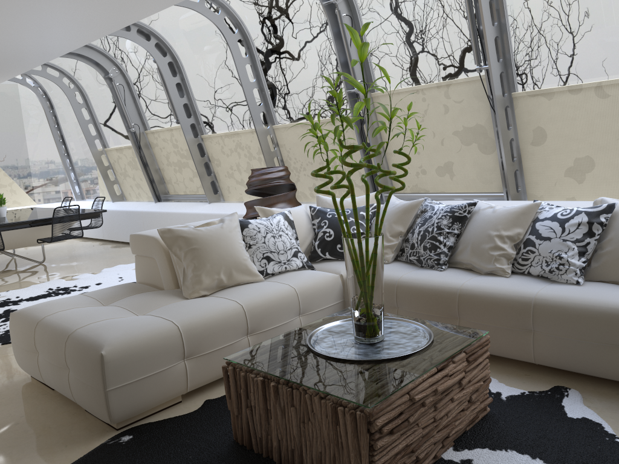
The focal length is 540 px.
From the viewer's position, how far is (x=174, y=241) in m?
3.66

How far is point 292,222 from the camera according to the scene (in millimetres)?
4274

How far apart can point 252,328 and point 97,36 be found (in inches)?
185

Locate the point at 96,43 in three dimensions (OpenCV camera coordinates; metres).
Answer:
(-3.17, -2.80, 7.99)

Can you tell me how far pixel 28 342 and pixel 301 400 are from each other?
6.78 ft

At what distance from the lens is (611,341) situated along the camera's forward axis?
8.97 feet

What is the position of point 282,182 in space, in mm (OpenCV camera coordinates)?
(-291, -534, 5808)

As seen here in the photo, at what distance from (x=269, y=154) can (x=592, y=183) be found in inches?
147

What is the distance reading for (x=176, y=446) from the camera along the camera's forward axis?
8.42 ft

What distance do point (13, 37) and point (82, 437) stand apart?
5.12 meters

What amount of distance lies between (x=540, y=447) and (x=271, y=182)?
4.02 meters

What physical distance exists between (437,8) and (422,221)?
2.16 meters

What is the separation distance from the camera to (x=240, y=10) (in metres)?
6.18

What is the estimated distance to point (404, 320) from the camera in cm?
286

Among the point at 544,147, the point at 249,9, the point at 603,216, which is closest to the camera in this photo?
the point at 603,216

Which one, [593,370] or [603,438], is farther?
[593,370]

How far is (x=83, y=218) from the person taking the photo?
25.4ft

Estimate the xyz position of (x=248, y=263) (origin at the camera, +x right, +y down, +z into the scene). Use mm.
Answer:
(-422, 220, 3722)

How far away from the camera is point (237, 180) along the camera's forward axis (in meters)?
7.74

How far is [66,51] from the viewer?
6.97 m

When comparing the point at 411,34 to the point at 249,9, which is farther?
the point at 249,9

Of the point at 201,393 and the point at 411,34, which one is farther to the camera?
the point at 411,34

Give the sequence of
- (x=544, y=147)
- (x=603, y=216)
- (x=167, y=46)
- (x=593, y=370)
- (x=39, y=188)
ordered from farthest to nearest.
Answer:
(x=39, y=188), (x=167, y=46), (x=544, y=147), (x=603, y=216), (x=593, y=370)
